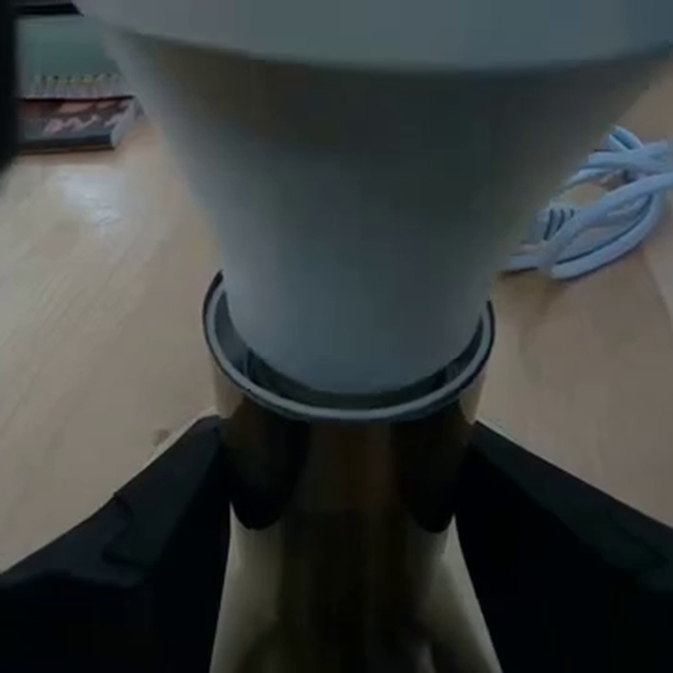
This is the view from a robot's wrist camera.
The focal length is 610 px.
Right now, the metallic socket column is 1.3 in from the gripper tips.
